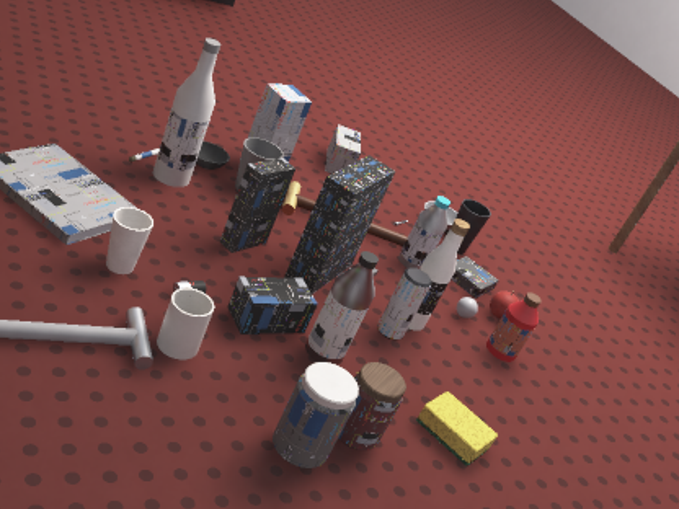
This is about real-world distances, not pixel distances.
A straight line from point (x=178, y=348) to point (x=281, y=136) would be 0.68 meters long.
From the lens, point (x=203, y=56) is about 1.56 meters away.
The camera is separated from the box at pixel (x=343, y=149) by 1.96 meters.
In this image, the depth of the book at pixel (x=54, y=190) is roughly 1.48 meters.
